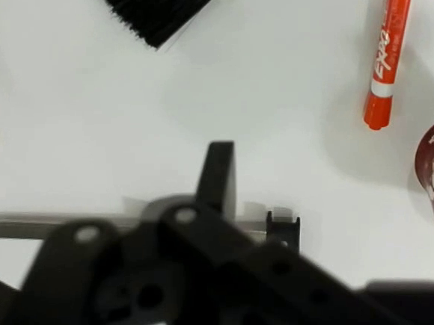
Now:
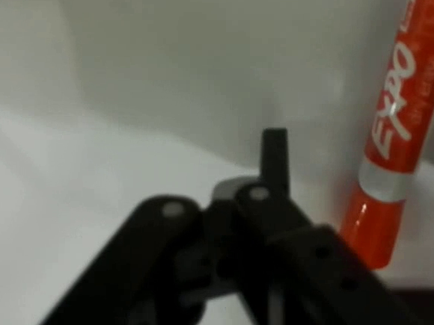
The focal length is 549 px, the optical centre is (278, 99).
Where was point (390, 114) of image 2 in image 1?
[381, 59]
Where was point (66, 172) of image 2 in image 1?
[242, 97]
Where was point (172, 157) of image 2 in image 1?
[288, 86]
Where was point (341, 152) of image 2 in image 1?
[363, 77]
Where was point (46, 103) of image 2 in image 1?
[234, 68]
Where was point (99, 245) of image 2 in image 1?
[256, 130]
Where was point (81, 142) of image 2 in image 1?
[248, 83]
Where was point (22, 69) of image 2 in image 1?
[224, 54]
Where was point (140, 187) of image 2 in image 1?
[274, 101]
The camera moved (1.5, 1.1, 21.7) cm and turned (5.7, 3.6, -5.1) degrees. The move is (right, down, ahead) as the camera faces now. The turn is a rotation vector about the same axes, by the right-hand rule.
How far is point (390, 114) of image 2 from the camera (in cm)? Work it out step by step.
Same point in image 1: (381, 59)
Lens distortion: small
Corrected for the turn = (381, 59) rotated by (-5.7, -3.6, 5.1) degrees = (346, 121)
Disparity in x = 346 - 390 = -44 px
Pixels from centre = 346 - 278 = 68 px
Depth = (focal length · move right - pixels from centre · move ahead) / disparity = (549 · 1.5 - 68 · 21.7) / (-44) = (823.5 - 1475.6) / (-44) = -652.1 / (-44) = 14.8 cm
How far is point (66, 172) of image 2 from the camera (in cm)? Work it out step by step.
Same point in image 1: (242, 97)
Lens distortion: small
Corrected for the turn = (242, 97) rotated by (-5.7, -3.6, 5.1) degrees = (205, 147)
Disparity in x = 205 - 66 = 139 px
Pixels from centre = 205 - 278 = -73 px
Depth = (focal length · move right - pixels from centre · move ahead) / disparity = (549 · 1.5 - (-73) · 21.7) / 139 = (823.5 - (-1584.1)) / 139 = 2407.6 / 139 = 17.3 cm
